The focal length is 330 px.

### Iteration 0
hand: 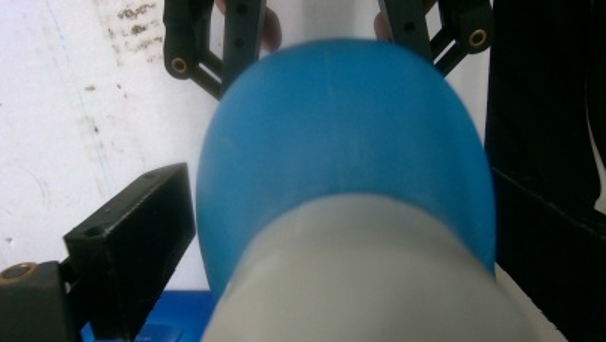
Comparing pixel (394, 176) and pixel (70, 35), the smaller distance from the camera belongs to pixel (394, 176).
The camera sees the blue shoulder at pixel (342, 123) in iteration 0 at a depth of 6.6cm.
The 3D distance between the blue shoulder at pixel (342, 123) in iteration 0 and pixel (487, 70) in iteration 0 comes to 20.4cm.

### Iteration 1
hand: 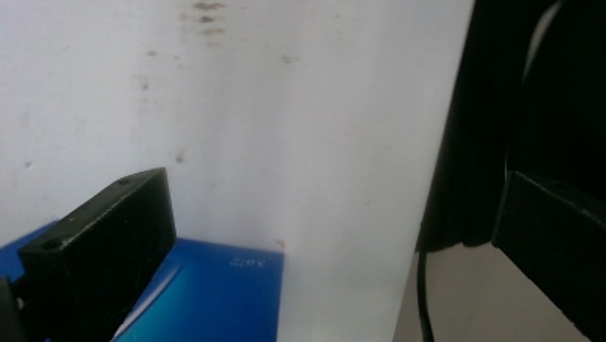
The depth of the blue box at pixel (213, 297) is 26.3cm.
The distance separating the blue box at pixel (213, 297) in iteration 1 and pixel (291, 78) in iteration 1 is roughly 20.5cm.
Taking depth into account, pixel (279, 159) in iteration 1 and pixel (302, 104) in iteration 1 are 5.8cm apart.
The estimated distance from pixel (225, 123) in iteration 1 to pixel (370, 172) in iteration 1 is 15.3cm.
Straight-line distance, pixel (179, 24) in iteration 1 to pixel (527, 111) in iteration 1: 38.5cm.
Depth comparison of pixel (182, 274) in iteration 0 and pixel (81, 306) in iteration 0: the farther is pixel (182, 274) in iteration 0.
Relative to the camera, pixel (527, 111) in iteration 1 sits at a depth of 37.6cm.
